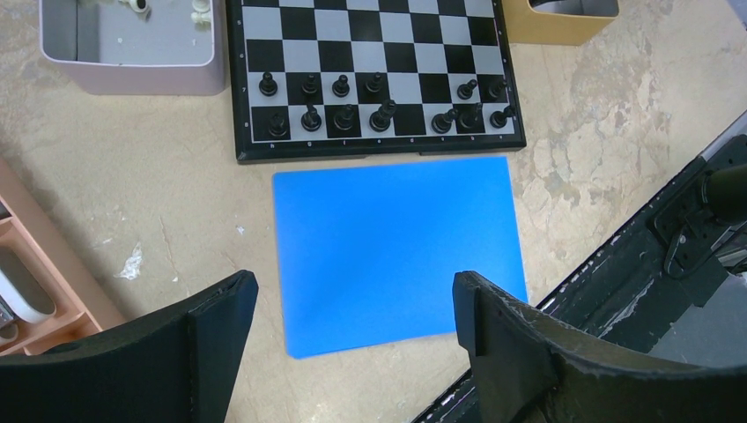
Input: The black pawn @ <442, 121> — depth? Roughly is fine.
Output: 36 centimetres
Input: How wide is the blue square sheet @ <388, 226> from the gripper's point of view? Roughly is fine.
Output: 16 centimetres
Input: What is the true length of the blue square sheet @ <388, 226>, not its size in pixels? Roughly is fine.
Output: 22 centimetres
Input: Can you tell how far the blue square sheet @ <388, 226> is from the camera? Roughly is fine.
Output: 35 centimetres
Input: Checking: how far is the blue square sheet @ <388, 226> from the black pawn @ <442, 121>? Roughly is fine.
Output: 11 centimetres
